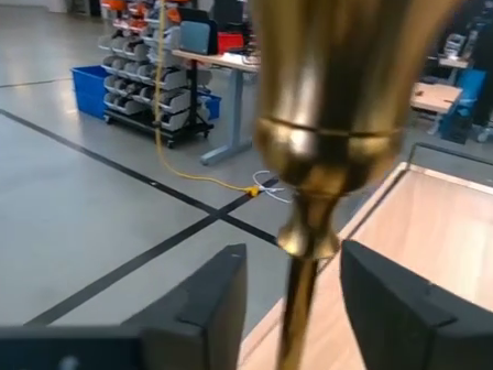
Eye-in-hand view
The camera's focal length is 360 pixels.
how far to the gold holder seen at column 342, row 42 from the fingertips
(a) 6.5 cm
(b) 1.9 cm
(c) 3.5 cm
a
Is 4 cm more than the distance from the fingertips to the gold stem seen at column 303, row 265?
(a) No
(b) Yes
b
